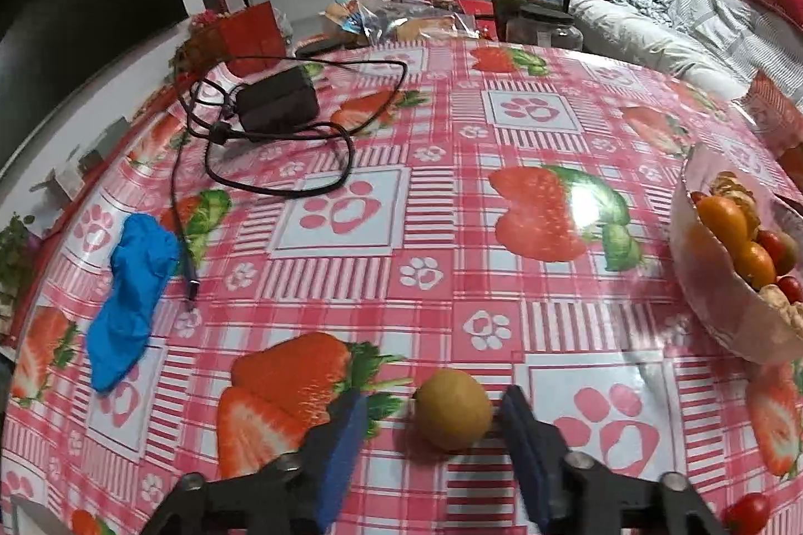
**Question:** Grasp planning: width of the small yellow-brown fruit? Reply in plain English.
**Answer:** The breadth of the small yellow-brown fruit is about 2.7 centimeters.

